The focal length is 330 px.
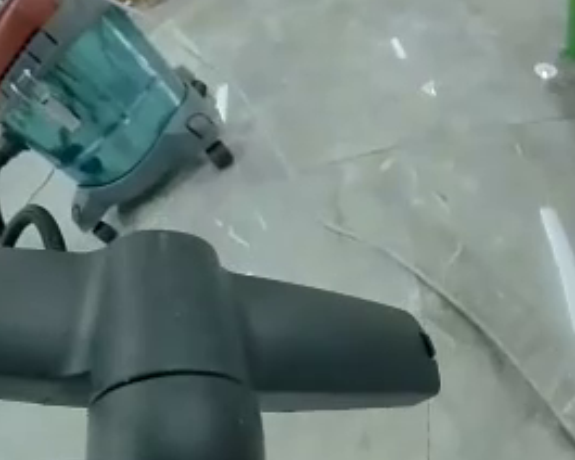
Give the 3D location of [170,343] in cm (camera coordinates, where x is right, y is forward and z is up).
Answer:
(-3.0, 8.0, -3.0)

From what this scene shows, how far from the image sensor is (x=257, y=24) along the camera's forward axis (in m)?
0.896

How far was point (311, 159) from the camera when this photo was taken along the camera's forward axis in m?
0.519

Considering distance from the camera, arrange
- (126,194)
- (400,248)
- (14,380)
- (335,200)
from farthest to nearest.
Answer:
(126,194) > (335,200) > (400,248) > (14,380)

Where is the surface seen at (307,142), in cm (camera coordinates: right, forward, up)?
(3.3, 54.6, 13.8)

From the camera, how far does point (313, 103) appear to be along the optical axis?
1.960ft

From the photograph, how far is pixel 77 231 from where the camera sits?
2.244ft

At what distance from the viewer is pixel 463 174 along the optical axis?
1.373ft

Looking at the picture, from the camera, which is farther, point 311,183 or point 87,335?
point 311,183

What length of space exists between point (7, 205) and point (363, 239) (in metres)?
1.458

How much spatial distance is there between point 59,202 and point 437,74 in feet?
3.111

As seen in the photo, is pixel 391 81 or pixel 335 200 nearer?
pixel 335 200

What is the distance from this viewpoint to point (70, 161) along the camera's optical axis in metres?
0.506

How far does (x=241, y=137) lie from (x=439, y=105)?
1.065 feet

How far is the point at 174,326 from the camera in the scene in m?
0.084

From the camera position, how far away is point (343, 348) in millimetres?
114

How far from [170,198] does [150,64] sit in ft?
0.792

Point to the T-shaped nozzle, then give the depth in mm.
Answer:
(113, 322), 80 mm
